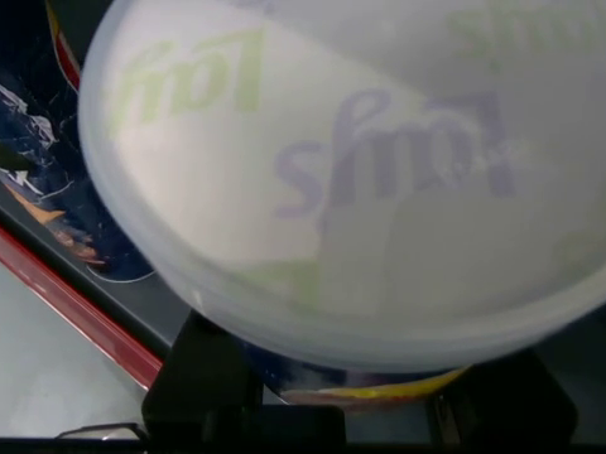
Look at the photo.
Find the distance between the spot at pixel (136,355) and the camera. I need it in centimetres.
25.9

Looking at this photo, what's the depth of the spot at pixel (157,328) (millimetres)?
257

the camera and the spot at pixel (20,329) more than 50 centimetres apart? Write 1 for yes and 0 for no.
1

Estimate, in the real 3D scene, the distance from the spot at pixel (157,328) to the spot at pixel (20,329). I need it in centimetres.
114.6

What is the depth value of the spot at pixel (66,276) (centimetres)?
28.5

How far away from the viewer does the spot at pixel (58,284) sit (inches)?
10.9

